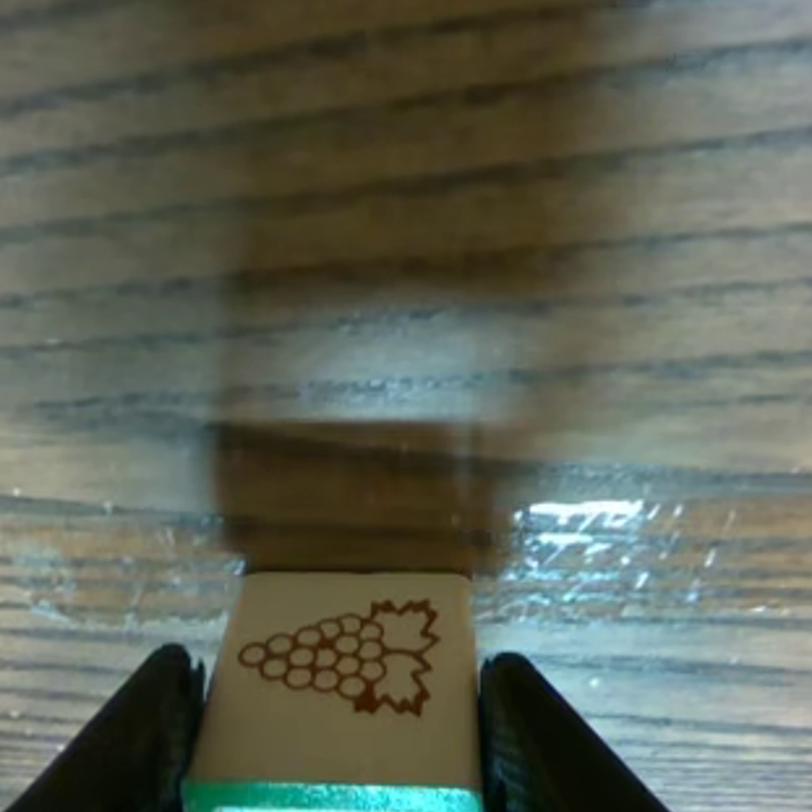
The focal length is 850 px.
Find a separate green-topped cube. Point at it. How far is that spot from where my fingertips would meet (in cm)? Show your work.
Where the fingertips would meet: pixel (361, 694), depth ≈ 9.5 cm
Separate green-topped cube: pixel (338, 742), depth ≈ 8.4 cm
Forward = object depth - fingertip depth = 8.4 - 9.5 = -1.1 cm
Right of the fingertips ≈ -0.2 cm
Down from the fingertips ≈ 0.1 cm
Straight-line distance = √(forward² + right² + down²) = √((-1.1)² + (-0.2)² + 0.1²) = 1.1 cm
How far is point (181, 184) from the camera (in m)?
0.085
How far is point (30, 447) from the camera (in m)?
0.103
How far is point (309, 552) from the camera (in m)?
0.107
